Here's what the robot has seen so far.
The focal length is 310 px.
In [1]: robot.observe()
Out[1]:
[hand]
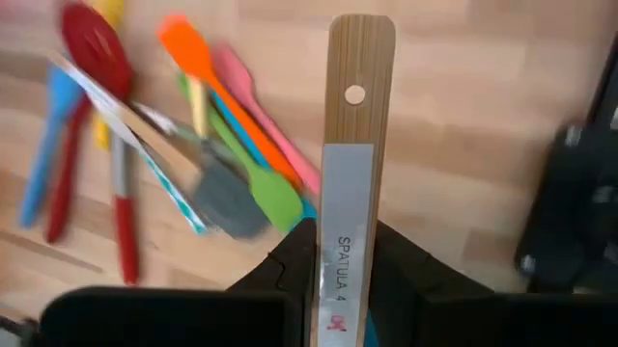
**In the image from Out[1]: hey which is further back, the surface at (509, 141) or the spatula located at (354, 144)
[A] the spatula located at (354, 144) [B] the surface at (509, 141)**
[B] the surface at (509, 141)

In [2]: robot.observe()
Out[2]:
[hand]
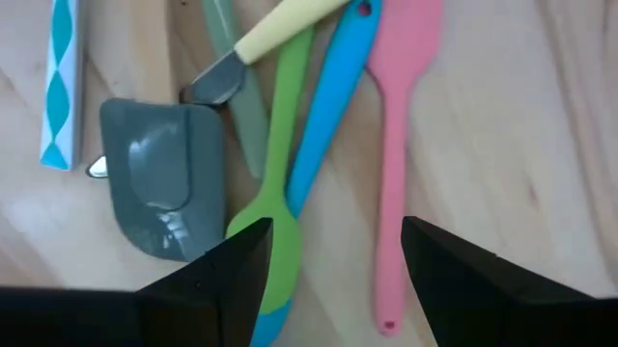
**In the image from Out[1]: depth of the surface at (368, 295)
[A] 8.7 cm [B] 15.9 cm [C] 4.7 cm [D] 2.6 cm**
[A] 8.7 cm

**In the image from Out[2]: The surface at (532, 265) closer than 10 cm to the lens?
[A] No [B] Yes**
[A] No

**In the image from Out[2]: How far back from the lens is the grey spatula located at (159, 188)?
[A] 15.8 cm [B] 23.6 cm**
[A] 15.8 cm

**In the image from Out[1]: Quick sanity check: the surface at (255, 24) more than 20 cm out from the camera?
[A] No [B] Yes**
[B] Yes

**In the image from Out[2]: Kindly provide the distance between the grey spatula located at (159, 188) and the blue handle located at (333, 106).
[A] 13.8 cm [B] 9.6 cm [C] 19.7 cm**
[B] 9.6 cm

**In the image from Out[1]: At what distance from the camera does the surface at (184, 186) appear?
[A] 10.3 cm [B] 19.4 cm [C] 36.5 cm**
[C] 36.5 cm

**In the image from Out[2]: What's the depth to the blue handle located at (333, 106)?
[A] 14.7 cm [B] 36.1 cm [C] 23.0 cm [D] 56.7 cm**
[A] 14.7 cm

